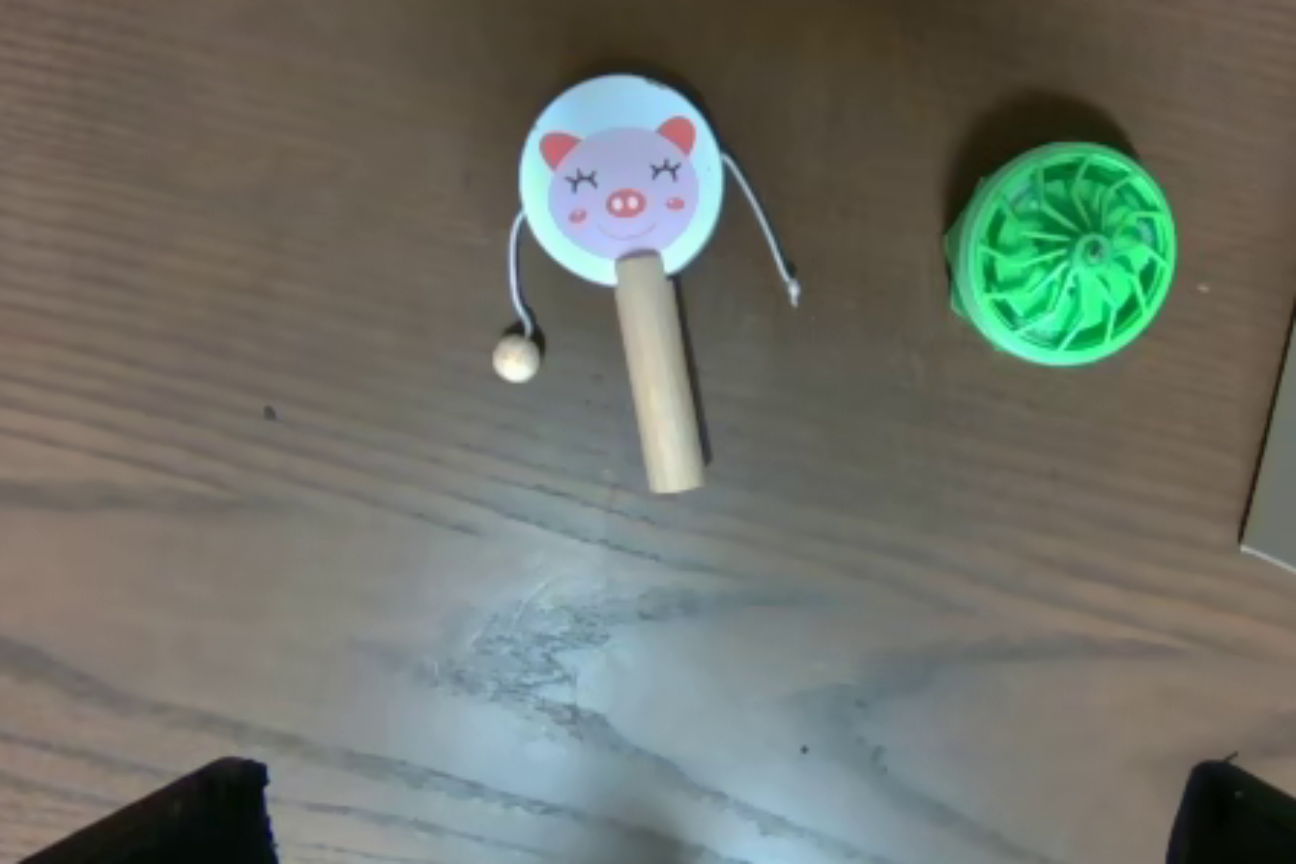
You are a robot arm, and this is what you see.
the wooden handle distance from lens:
23.4 cm.
the ball physical width:
5.3 cm.
